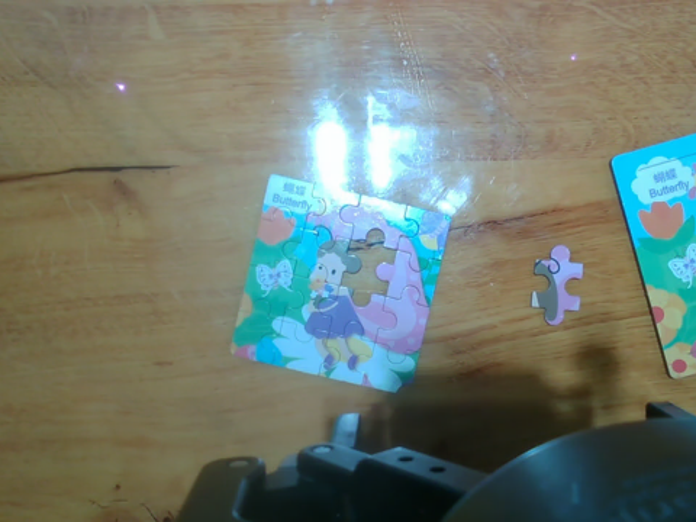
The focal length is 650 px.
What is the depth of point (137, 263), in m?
0.429
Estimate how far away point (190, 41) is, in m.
0.425
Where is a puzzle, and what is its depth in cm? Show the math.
Pixel: (308, 332)
Edges: (250, 263), (429, 306)
Size in the image = √((429 - 250)² + (306 - 263)²) = 184 px
Actual size ≈ 12.0 cm
Depth = focal length · actual size / size in the image = 650 · 12.0 / 184 = 42.4 cm
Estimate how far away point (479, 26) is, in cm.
42.4
